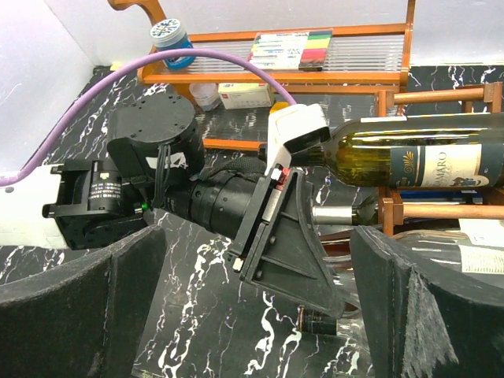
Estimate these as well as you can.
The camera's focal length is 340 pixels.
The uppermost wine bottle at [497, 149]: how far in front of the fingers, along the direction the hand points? 146 millimetres
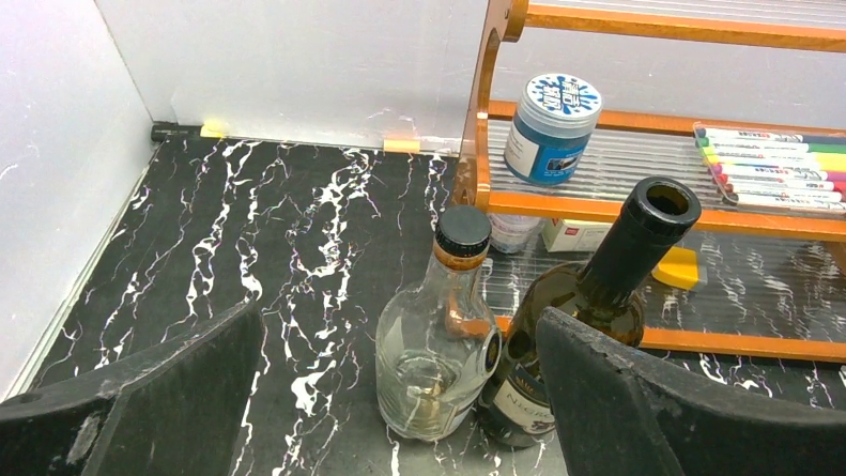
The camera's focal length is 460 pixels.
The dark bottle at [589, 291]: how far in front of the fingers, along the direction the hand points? 67 millimetres
